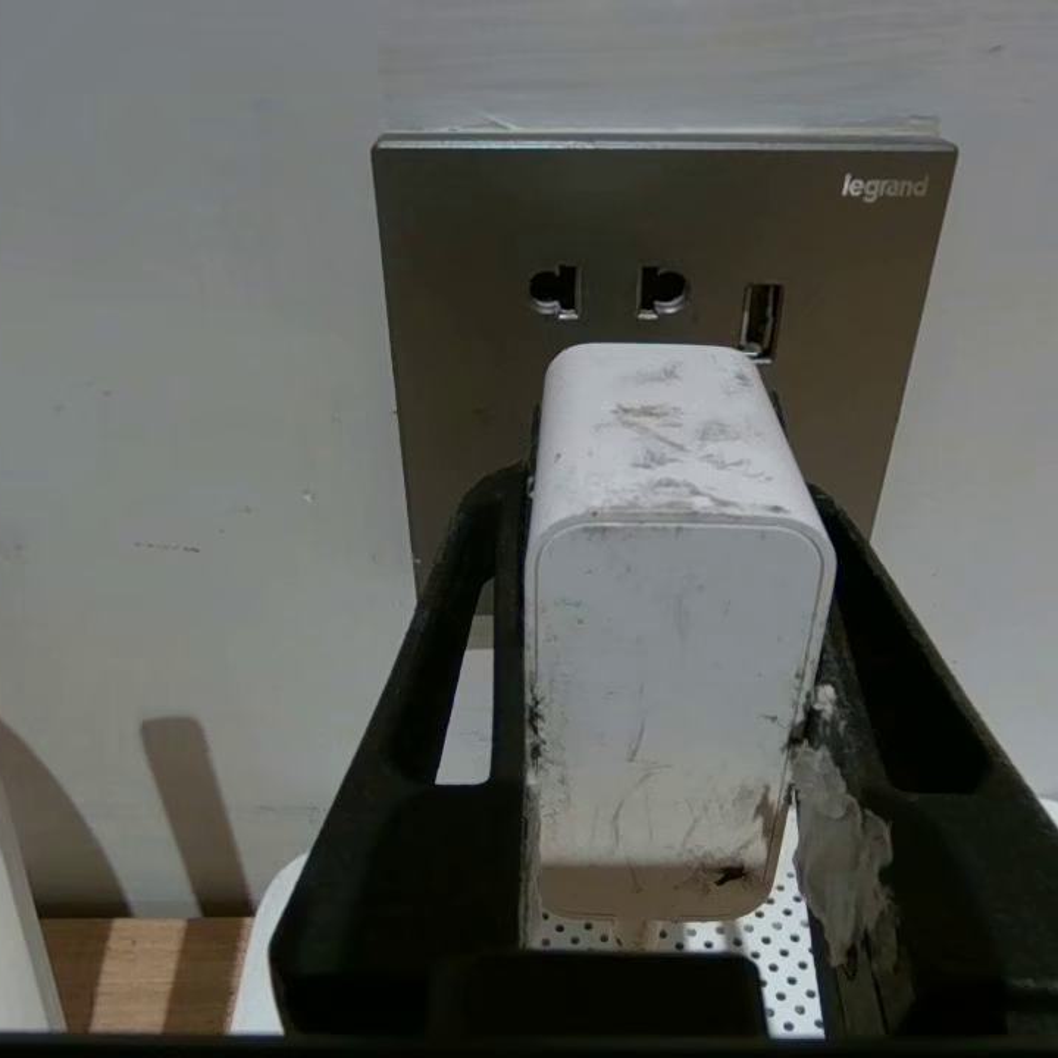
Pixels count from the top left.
**In a nearest-first ordering of the wall socket seen at x=654, y=222 and the adapter seen at x=678, y=632 by distance from the camera, would placing the adapter seen at x=678, y=632 first be correct or wrong?**
correct

**With one ping from a sonar on the camera, would it pick up the echo off the wall socket seen at x=654, y=222 after the one off the adapter seen at x=678, y=632?**
yes

